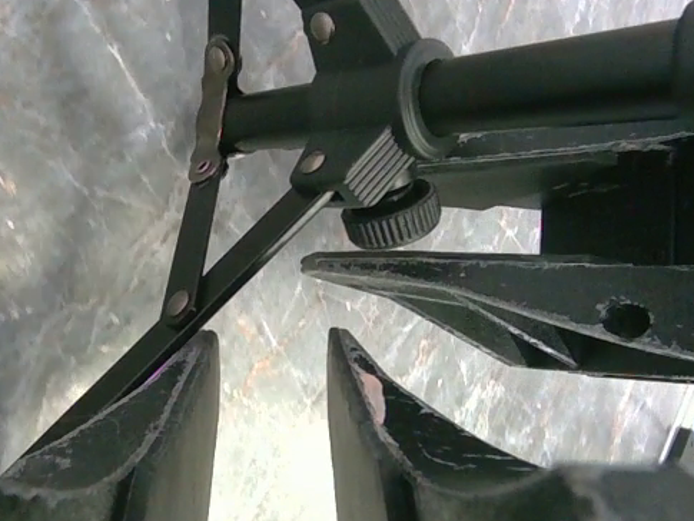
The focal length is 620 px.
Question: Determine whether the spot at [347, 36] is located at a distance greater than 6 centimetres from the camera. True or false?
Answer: true

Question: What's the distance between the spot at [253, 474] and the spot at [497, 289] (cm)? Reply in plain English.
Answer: 9.8 centimetres or so.

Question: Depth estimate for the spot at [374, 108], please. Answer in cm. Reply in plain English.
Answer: About 12.2 centimetres from the camera.

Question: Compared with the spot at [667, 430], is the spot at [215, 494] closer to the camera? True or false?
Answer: true

